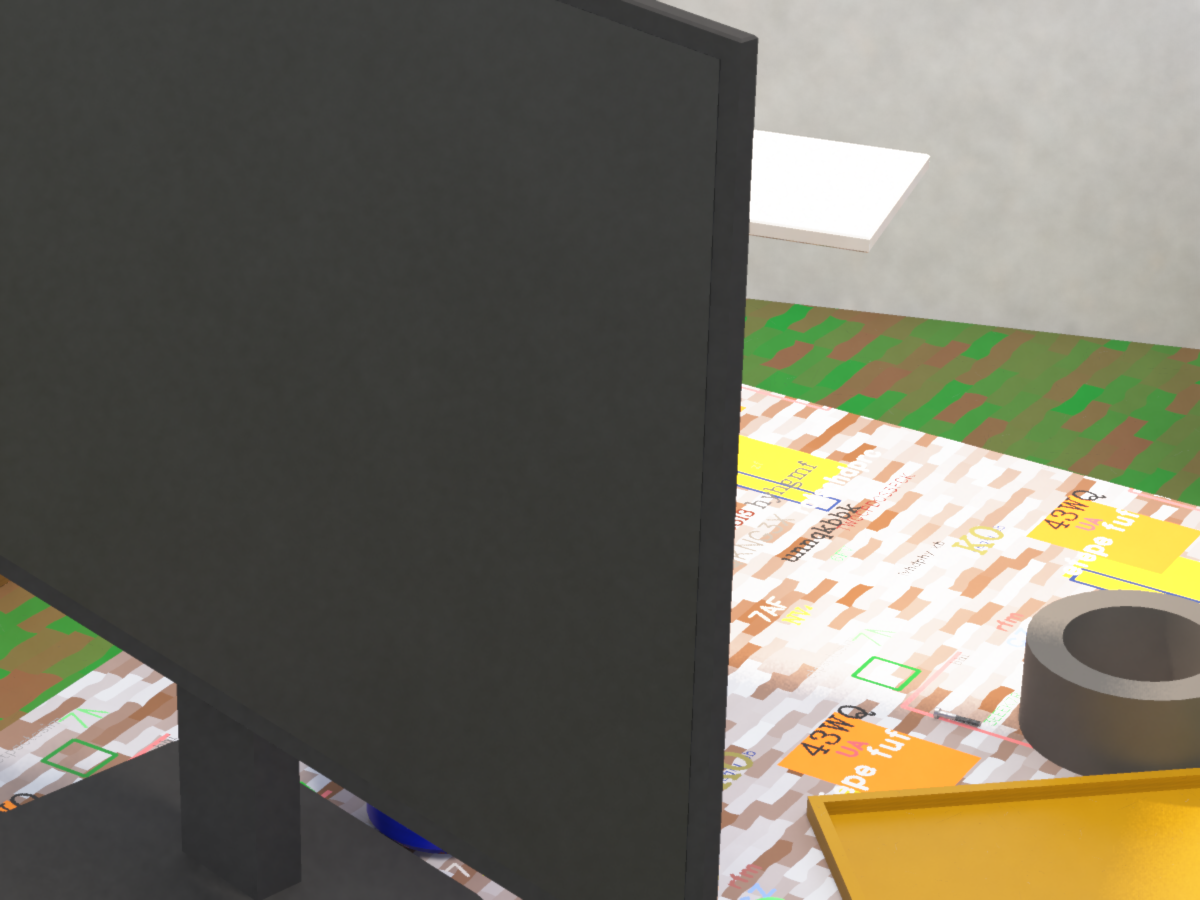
line length the surface at (x=173, y=622) to the surface at (x=647, y=786) = 1 foot
sensor-to-bolt near (x=955, y=717) distance = 5 feet
camera proximity the surface at (x=914, y=850) vs the surface at (x=807, y=547) = the surface at (x=914, y=850)
